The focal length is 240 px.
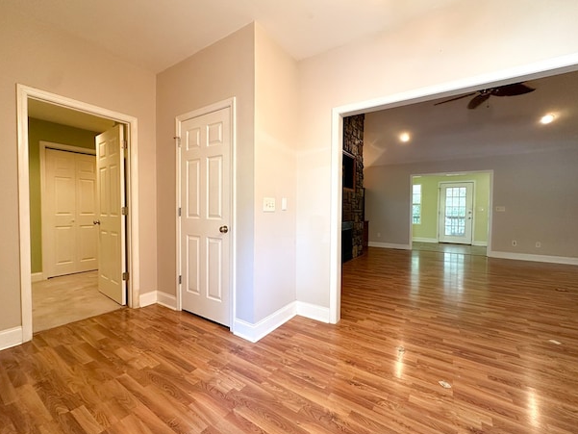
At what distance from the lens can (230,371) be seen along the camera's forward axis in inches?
68.0

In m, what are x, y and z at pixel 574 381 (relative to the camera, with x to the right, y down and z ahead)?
(1.90, 1.09, 1.70)

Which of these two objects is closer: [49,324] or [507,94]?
[49,324]

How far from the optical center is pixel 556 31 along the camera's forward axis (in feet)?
5.38

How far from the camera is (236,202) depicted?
222cm

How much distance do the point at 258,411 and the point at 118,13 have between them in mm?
3131

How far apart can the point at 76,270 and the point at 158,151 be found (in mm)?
3089

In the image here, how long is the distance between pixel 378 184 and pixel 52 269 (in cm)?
798

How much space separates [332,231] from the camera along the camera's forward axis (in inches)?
98.5

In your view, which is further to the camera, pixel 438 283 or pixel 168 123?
pixel 438 283

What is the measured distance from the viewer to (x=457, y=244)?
27.5ft

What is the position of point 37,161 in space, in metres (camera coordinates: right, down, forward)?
(-4.04, -0.90, 3.80)

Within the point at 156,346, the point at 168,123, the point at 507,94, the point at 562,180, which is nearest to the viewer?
the point at 156,346

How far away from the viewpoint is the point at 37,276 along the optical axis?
3.75m

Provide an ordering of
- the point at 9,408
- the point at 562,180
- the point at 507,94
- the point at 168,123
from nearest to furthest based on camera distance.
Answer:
the point at 9,408
the point at 168,123
the point at 507,94
the point at 562,180

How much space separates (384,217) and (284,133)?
20.0ft

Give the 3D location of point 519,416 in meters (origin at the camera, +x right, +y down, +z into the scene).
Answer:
(1.27, 1.10, 1.41)

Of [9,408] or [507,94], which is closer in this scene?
[9,408]

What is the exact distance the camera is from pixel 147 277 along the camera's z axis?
2.88 meters

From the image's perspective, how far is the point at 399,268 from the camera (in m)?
4.95

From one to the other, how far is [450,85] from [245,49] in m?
1.71

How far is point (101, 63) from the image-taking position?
2449 mm

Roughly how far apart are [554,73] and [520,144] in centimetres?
533
